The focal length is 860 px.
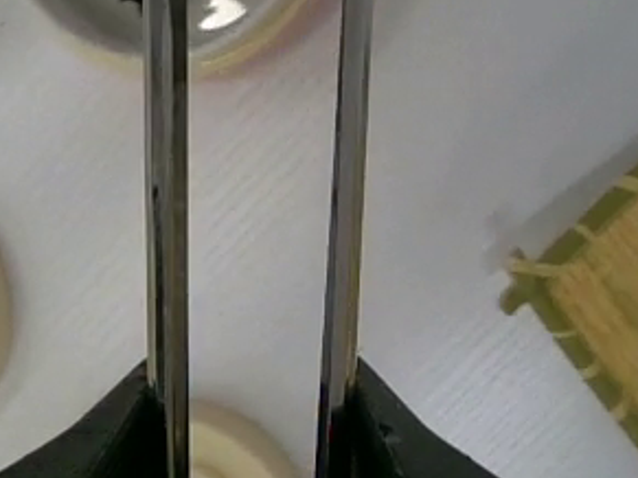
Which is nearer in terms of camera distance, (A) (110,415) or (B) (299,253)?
(A) (110,415)

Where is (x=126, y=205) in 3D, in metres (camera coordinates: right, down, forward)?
(-0.077, -0.013, 0.341)

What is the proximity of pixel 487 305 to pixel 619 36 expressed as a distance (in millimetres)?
108

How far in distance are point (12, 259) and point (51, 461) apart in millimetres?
274

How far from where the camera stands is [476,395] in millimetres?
334

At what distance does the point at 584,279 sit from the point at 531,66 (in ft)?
0.26

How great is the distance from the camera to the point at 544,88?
31.8 centimetres

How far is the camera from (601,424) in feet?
1.08

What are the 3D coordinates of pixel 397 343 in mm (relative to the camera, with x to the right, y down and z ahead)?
(30, 40, 335)

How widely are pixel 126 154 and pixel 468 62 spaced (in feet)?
0.45

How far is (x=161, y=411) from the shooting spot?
118 mm

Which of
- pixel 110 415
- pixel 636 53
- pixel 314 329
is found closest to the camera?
pixel 110 415

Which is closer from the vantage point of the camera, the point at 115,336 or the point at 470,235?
the point at 470,235

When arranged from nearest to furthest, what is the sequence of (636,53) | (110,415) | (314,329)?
(110,415) < (636,53) < (314,329)

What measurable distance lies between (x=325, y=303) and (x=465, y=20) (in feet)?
0.39

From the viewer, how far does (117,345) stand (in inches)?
13.72

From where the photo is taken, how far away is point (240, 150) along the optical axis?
33.3 cm

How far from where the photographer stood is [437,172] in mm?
325

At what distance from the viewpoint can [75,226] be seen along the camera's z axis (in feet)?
1.13

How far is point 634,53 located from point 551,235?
7.1 cm

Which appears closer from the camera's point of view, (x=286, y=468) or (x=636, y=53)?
(x=636, y=53)

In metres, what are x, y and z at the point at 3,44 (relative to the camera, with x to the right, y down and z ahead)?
(-0.126, -0.078, 0.338)

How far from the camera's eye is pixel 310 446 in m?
0.34
